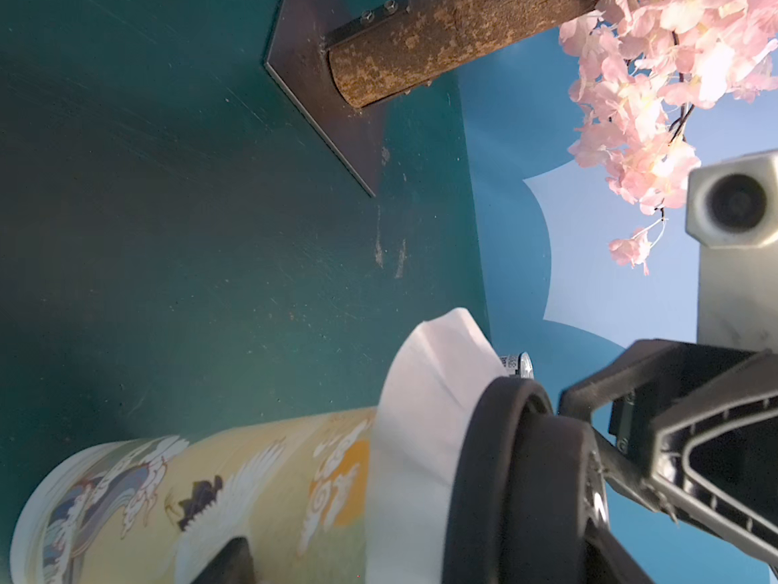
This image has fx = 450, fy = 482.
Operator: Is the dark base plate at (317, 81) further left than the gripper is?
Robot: Yep
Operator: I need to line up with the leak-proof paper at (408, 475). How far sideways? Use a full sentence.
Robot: The lateral offset of the leak-proof paper at (408, 475) from the gripper fingertips is 0.2 cm to the left.
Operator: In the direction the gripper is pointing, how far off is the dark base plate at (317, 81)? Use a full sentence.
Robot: Counting only the direction the gripper points, the dark base plate at (317, 81) is ahead of the jaw tips by 29.4 cm.
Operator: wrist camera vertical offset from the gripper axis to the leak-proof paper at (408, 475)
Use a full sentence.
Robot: In the gripper's frame, the leak-proof paper at (408, 475) sits relative to its pointing line, up or down, at 2.0 cm up.
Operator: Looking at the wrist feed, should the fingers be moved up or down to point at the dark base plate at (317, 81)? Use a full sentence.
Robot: Going by the hand-eye camera, the hand must shift toward the dark base plate at (317, 81) up.
